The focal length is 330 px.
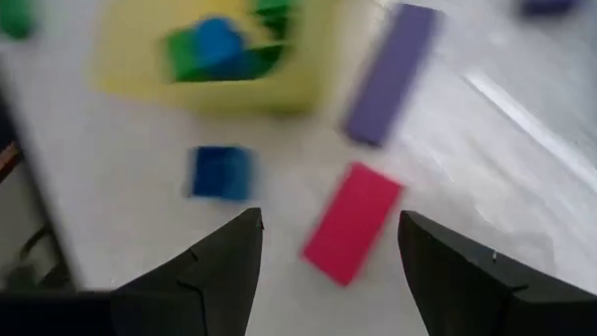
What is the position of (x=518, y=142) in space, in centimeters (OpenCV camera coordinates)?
(10.7, -1.2, 15.7)

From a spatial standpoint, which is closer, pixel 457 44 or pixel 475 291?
pixel 475 291

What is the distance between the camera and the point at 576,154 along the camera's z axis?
5.80 inches

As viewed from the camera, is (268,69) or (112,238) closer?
(268,69)

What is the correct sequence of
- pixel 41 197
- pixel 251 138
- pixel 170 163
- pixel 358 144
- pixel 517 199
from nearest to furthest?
pixel 517 199 < pixel 358 144 < pixel 251 138 < pixel 170 163 < pixel 41 197

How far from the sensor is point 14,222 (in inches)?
12.01

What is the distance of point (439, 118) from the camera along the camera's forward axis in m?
0.173

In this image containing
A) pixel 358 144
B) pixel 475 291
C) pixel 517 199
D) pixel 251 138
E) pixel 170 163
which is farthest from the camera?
pixel 170 163

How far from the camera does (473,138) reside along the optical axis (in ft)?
0.543

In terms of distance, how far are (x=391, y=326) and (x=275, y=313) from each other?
0.222ft

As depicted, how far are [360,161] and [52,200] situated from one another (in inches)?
10.89

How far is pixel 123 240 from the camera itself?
0.252 meters

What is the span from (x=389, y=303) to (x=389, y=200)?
0.057m

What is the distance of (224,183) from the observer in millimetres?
192

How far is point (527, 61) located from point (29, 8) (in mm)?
439

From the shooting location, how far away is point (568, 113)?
0.494ft

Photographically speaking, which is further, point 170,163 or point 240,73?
point 170,163

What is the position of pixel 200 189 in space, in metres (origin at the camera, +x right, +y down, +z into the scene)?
(-0.059, 0.013, 0.197)

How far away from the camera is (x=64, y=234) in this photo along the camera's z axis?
28.0 centimetres

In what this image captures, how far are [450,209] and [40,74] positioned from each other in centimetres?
38.3

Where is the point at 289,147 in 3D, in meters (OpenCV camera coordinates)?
(-0.005, -0.013, 0.206)

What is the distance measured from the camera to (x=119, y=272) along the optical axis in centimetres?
25.0

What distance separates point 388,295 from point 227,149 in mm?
120
